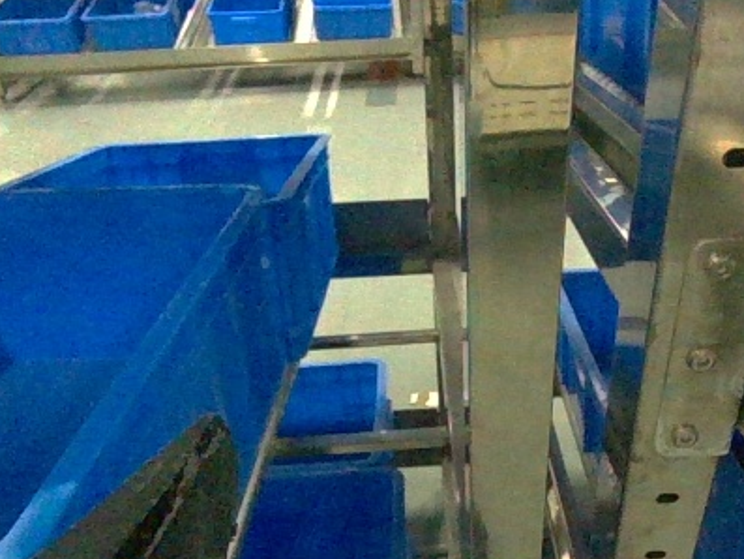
forward reach from fingertips to the shiny shelf post at 514,241:
183 mm
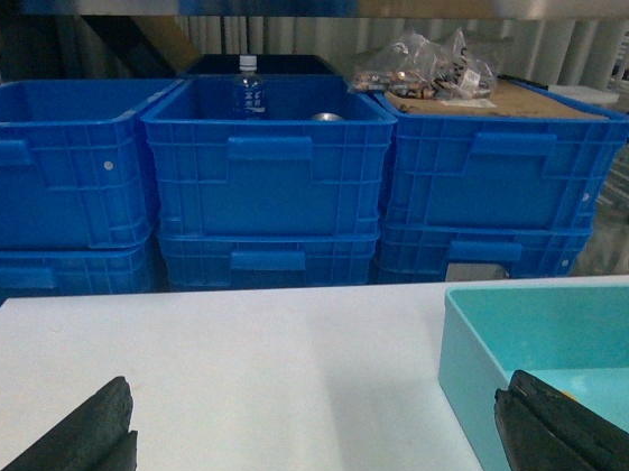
forward reach from fingertips to the blue box at 470,359:
211 mm
